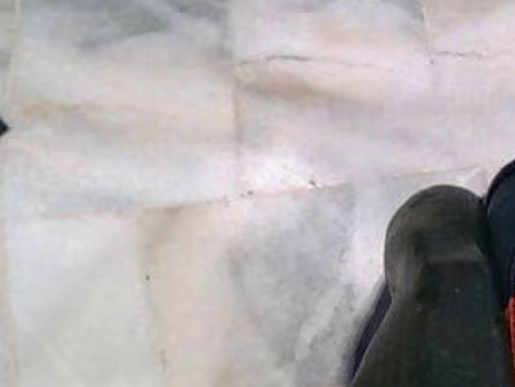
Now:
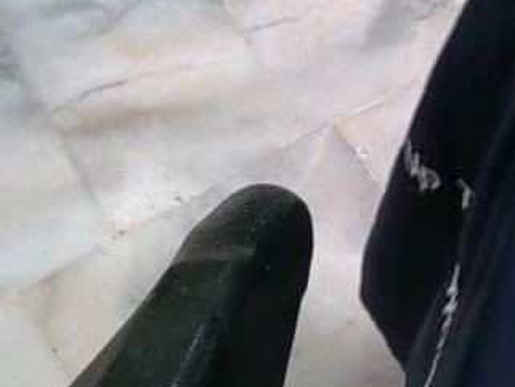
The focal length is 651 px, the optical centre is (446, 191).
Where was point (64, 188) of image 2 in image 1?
[219, 134]
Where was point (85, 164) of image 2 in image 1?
[245, 119]
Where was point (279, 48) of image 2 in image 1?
[459, 79]
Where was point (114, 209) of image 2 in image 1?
[252, 169]
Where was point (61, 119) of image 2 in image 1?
[242, 72]
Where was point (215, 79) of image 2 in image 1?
[389, 86]
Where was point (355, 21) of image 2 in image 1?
out of view
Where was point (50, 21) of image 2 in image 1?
out of view
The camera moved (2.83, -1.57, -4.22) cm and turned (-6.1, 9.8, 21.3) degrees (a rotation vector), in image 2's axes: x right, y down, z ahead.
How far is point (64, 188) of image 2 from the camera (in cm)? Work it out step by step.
Match in image 1: (219, 134)
Lens distortion: small
With the camera's turn undone = (219, 134) rotated by (6.1, -9.8, -21.3) degrees = (65, 174)
Shift in y = 174 - 188 = -14 px
Pixels from centre = 174 - 191 = -17 px
Depth = (focal length * move down - pixels from centre * move ahead) / shift = (651 * (-1.57) - (-17) * (-4.22)) / (-14) = (-1022.07 - 71.74) / (-14) = -1093.81 / (-14) = 78.1 cm
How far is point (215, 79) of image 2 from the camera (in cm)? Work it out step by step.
Match in image 1: (389, 86)
Lens distortion: small
With the camera's turn undone = (389, 86) rotated by (6.1, -9.8, -21.3) degrees = (224, 61)
Shift in y = 61 - 79 = -18 px
Pixels from centre = 61 - 191 = -130 px
Depth = (focal length * move down - pixels from centre * move ahead) / shift = (651 * (-1.57) - (-130) * (-4.22)) / (-18) = (-1022.07 - 548.6) / (-18) = -1570.67 / (-18) = 87.3 cm
